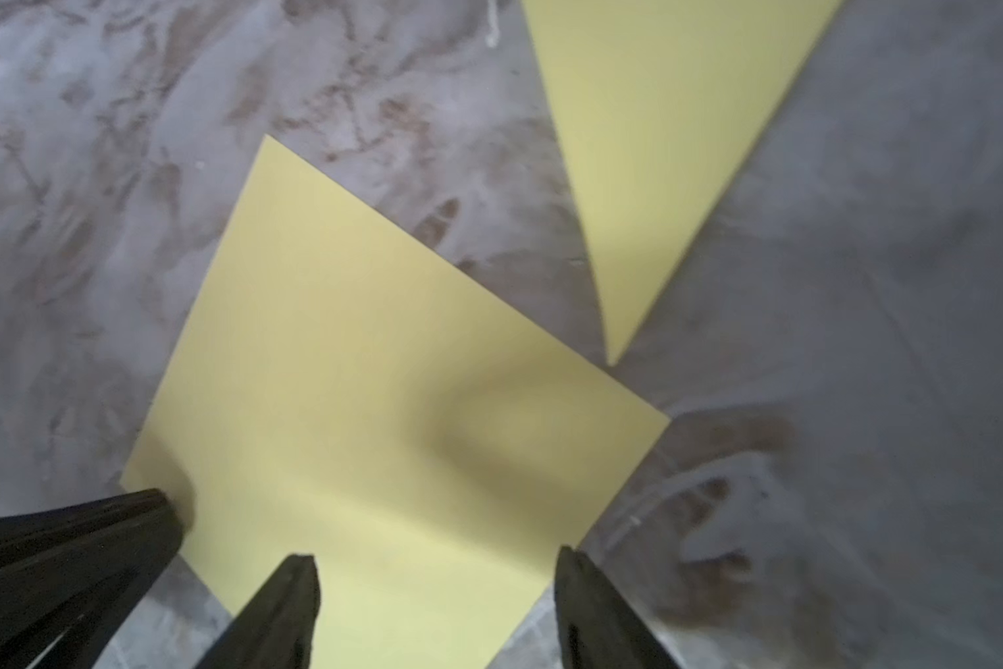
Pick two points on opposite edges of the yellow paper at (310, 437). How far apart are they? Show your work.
Actual span ≈ 14.5 cm
Edges: (178, 343), (536, 597)
Span in the image = √((536 - 178)² + (597 - 343)²) = 439 px
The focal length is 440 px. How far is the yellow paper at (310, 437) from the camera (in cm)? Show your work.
Distance from the camera = focal length × actual span / span in the image = 440 × 14.5 / 439 = 14.5 cm
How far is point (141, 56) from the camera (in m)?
0.167
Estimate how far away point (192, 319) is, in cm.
16.3
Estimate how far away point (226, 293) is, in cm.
15.6
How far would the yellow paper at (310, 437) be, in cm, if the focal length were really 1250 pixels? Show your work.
Distance from the camera = focal length × actual span / span in the image = 1250 × 14.5 / 439 = 41.3 cm
